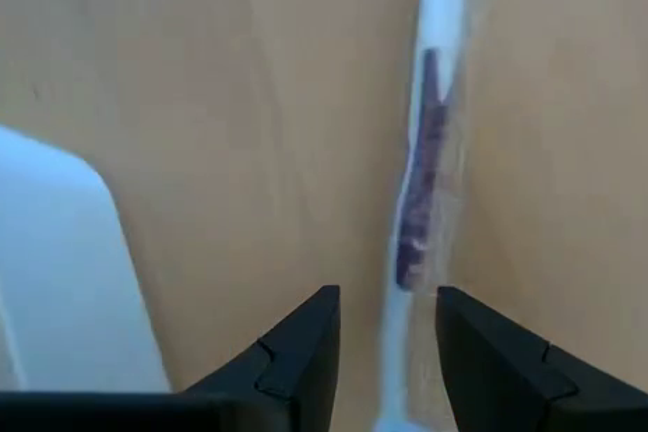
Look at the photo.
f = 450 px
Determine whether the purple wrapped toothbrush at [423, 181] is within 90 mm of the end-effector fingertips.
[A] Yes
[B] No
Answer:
[A] Yes
